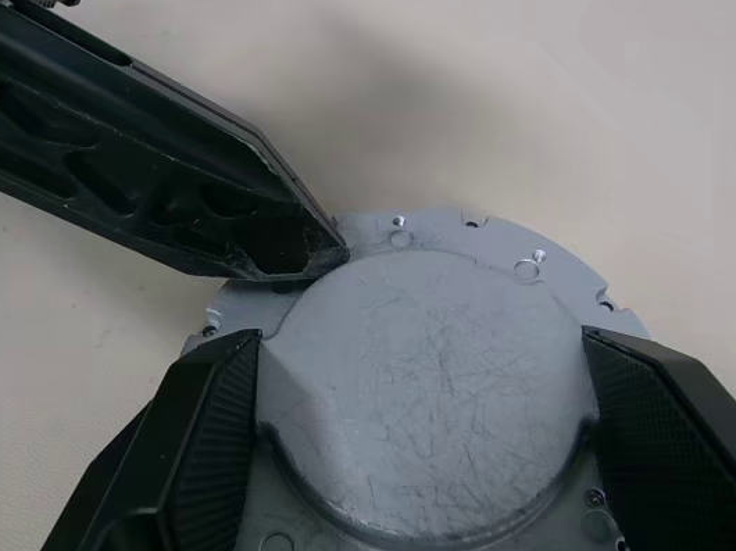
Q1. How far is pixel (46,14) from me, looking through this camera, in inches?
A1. 3.2 in

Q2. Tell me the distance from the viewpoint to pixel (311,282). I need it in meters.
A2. 0.104 m

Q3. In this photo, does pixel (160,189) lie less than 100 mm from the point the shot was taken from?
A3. yes

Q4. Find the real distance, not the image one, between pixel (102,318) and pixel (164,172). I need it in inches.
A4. 2.5 in

